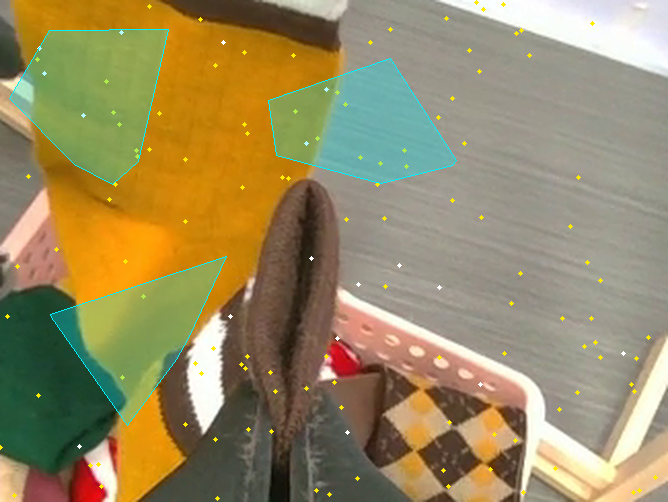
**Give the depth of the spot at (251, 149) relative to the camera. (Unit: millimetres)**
227

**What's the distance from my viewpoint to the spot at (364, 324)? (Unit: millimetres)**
490

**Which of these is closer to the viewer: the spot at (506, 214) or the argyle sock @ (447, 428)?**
argyle sock @ (447, 428)

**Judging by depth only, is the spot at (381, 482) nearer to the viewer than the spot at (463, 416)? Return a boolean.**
True

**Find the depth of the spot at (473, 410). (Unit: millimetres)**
456

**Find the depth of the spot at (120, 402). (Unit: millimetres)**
410

